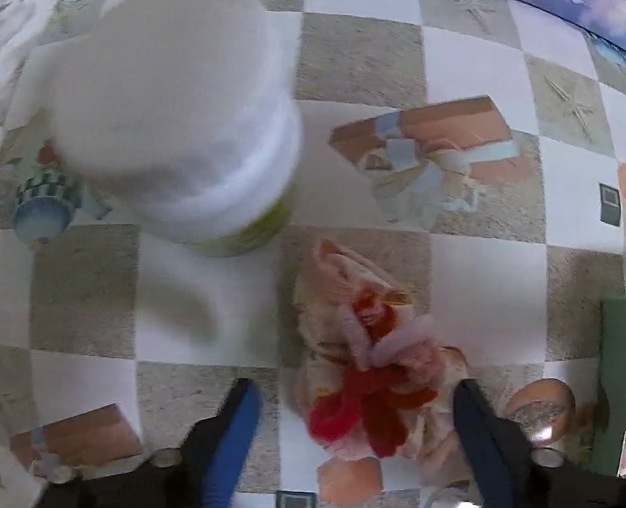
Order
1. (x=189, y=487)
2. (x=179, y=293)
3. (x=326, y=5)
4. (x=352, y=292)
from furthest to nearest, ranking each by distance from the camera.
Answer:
(x=326, y=5), (x=179, y=293), (x=352, y=292), (x=189, y=487)

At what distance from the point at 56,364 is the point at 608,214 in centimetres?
31.4

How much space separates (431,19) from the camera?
178 mm

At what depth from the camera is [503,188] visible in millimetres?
167

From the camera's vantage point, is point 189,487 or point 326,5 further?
point 326,5

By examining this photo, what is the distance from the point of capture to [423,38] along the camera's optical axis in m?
0.18

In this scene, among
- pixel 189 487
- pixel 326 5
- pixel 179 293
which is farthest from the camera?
pixel 326 5

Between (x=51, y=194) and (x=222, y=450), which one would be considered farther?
(x=51, y=194)

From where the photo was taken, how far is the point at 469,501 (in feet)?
0.48

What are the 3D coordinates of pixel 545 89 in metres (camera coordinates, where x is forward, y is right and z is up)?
(0.176, 0.135, 0.104)

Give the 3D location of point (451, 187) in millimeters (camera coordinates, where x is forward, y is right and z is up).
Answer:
(166, 65, 33)

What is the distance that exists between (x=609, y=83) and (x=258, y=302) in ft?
0.90

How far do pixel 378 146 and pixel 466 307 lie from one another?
8.5cm

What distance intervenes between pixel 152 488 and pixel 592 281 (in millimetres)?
219

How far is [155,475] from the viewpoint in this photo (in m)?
0.07

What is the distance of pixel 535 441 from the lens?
15.2 cm

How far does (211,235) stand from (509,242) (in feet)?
0.46

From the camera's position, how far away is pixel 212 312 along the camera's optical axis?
15.5 cm

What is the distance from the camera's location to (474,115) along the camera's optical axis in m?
0.17

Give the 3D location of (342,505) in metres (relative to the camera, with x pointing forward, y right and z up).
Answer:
(0.145, 0.011, -0.117)

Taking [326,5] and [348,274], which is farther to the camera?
[326,5]

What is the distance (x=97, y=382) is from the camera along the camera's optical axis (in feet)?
0.48

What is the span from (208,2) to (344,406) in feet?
0.39
